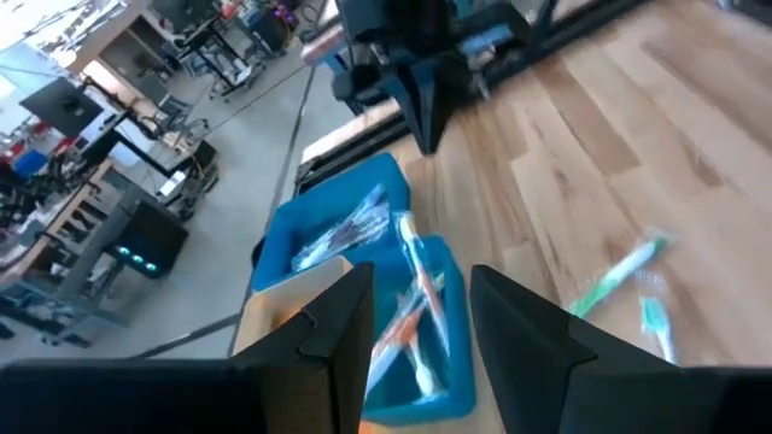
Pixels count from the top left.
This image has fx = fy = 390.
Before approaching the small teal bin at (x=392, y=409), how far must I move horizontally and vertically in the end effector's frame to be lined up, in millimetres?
7 mm left / 217 mm down

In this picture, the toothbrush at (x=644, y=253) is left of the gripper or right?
right

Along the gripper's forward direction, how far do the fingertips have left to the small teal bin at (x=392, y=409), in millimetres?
~168 mm

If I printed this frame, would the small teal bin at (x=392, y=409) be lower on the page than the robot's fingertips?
yes

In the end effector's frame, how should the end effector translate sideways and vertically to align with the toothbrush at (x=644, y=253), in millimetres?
230 mm right / 98 mm down

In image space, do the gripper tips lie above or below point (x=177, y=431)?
above

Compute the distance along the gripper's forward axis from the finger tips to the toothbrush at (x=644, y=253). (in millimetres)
~236 mm

